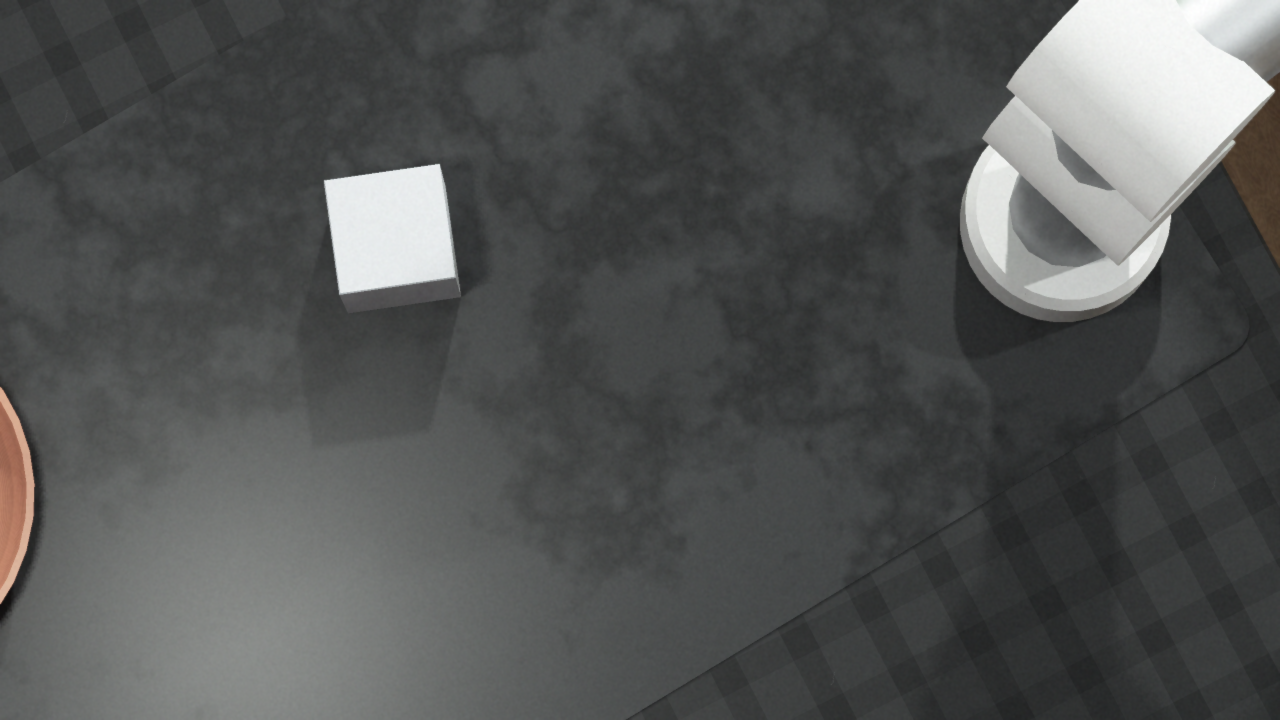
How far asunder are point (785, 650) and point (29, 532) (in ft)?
0.99

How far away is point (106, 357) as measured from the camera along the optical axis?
60.59 inches

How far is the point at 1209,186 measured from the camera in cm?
155.0

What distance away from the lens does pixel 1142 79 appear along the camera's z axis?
1277 millimetres

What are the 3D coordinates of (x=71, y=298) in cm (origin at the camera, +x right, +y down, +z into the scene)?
(-23.0, -2.5, 154.3)

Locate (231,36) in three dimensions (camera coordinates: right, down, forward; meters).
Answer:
(-0.167, -0.132, 1.560)

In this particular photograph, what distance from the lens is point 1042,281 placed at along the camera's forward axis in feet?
4.95

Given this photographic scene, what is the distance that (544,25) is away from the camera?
1559mm

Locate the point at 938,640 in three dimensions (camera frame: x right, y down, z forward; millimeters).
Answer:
(119, 112, 1523)

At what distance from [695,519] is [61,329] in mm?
268

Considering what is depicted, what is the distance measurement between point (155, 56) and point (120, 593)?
220 mm

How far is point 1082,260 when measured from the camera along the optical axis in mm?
1494

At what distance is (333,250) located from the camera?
4.918ft

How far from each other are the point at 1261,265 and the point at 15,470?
1.664 feet

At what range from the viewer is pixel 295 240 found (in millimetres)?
1546

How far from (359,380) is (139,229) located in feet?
0.36

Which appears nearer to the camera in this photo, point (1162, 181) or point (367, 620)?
point (1162, 181)

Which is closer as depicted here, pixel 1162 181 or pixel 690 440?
pixel 1162 181

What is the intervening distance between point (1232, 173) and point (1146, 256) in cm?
76.8

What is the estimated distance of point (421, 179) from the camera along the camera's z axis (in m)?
1.50
